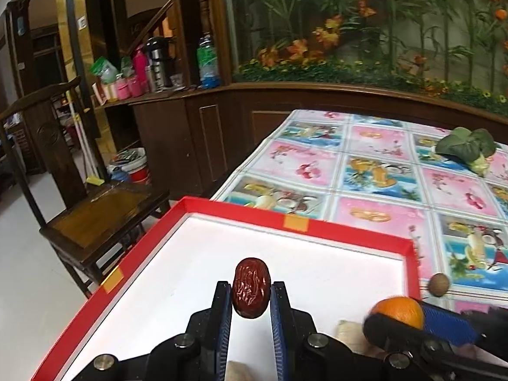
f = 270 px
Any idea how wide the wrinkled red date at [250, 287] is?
Roughly 1.7 cm

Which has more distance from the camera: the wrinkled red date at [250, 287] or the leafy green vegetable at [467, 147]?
The leafy green vegetable

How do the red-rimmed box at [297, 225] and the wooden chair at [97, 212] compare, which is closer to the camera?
The red-rimmed box

